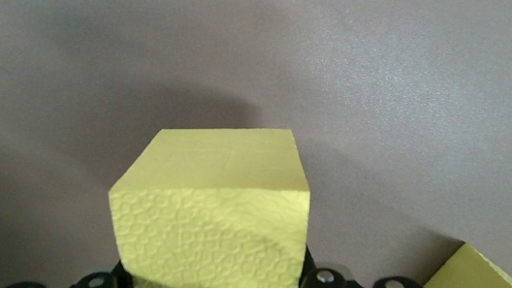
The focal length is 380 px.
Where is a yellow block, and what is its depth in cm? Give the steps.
Pixel: (210, 206)
Opposite edges: (114, 231), (305, 231)
Size in the image = 305 - 114 = 191 px
Real size ≈ 5.7 cm
Depth = focal length × real size / size in the image = 380 × 5.7 / 191 = 11.3 cm
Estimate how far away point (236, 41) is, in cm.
20.6
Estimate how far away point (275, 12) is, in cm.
20.2
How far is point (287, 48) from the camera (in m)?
0.205
